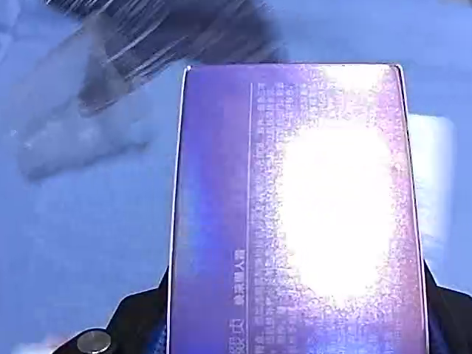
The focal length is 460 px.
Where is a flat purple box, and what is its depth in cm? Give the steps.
Location: (295, 233)
Edges: (171, 232), (419, 232)
Apparent span = 419 - 171 = 248 px
Actual span ≈ 5.0 cm
Distance = focal length · actual span / apparent span = 460 · 5.0 / 248 = 9.3 cm
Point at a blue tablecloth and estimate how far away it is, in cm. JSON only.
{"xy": [15, 248], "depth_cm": 23.3}
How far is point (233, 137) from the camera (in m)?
0.097
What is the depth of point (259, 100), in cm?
10.2
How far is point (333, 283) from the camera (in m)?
0.084
